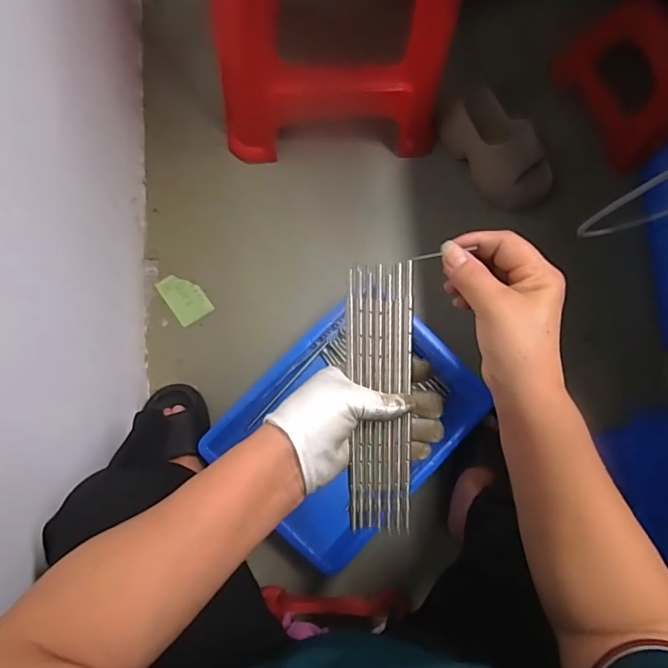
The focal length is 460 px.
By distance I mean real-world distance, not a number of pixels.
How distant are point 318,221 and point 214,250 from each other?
21.4 cm

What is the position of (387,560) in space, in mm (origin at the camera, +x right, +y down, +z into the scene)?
(98, 417, 792)

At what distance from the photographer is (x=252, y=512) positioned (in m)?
0.31

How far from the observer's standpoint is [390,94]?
2.701ft

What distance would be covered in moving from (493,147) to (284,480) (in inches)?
31.38

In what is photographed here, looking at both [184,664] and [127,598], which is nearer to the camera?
[127,598]

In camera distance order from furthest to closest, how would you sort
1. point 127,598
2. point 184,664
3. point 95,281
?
point 95,281 > point 184,664 > point 127,598

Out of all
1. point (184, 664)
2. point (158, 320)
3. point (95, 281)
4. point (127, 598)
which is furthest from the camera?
point (158, 320)

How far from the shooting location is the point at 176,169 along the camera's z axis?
88.7 centimetres

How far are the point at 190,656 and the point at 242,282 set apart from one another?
2.146ft

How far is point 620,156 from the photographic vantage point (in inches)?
36.35

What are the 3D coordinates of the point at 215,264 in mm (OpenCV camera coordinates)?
(-215, -118, 883)

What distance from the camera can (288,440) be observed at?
31.3 cm

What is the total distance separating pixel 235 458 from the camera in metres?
0.31

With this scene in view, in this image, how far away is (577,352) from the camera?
109.1cm

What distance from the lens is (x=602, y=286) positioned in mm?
1060

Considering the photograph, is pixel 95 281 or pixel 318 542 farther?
pixel 318 542

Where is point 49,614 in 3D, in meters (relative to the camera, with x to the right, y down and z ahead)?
(-0.176, 0.175, 0.275)

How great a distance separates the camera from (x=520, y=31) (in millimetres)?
975

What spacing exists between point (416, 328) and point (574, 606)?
20.13 inches

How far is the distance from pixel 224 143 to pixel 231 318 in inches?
12.55

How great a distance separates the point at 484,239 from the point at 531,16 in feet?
2.96
